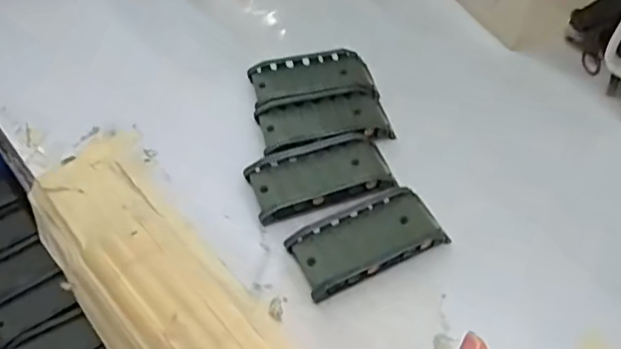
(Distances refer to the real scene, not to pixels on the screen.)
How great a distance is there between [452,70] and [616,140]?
15.0 centimetres

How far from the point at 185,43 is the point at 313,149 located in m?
0.195

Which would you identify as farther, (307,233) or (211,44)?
(211,44)

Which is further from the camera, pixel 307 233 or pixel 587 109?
pixel 587 109

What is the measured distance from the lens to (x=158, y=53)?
475mm

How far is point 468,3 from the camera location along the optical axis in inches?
19.90

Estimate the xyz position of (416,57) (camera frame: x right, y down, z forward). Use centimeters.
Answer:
(9.8, -10.9, 49.0)

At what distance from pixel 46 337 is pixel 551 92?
49.3 centimetres

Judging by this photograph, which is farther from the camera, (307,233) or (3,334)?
(3,334)

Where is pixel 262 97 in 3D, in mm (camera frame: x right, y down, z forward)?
(-36, -58, 405)

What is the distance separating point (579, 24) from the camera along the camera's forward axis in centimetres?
45.4

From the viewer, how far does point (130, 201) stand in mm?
354

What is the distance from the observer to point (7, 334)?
472mm

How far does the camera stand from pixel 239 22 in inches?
20.47

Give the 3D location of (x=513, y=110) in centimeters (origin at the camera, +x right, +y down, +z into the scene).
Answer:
(18.3, -5.8, 47.3)

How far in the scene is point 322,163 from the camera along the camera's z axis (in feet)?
1.204

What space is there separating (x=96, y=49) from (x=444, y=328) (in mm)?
359

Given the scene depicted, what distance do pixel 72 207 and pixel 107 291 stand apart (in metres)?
0.069

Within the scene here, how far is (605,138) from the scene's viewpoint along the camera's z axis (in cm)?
44.3

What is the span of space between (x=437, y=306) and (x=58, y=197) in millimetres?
255

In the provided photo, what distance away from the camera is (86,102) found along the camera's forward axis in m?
0.414
